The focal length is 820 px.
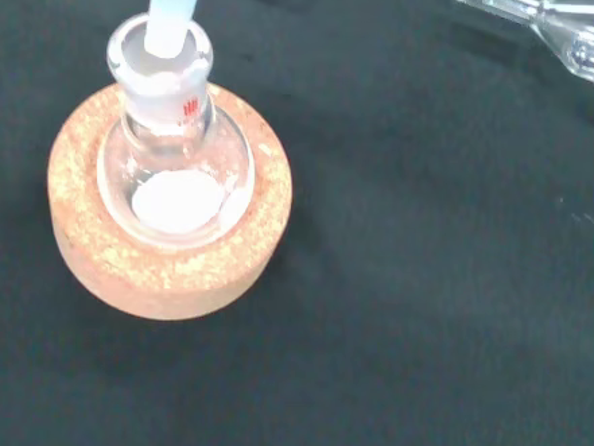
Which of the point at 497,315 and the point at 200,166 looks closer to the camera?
the point at 200,166

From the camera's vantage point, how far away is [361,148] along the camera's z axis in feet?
1.061

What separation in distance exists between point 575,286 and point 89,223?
18.7 cm

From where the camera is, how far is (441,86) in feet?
1.130

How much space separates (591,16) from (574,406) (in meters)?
0.164

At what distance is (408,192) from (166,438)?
131 millimetres

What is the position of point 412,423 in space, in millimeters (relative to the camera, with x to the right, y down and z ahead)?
(40, 69, 285)

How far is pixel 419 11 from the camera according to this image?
35.7 centimetres

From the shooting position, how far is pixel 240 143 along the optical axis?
268 millimetres

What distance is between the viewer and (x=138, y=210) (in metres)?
0.255

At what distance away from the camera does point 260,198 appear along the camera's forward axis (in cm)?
27.1

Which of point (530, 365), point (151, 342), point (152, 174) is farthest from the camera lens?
point (530, 365)

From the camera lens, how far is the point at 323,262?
0.301m

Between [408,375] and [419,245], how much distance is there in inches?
1.99

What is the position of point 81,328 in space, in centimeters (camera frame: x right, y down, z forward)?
(-7.1, 3.5, 27.1)

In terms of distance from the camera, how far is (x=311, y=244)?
302 mm

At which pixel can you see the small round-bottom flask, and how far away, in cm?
(173,148), 24.5 cm
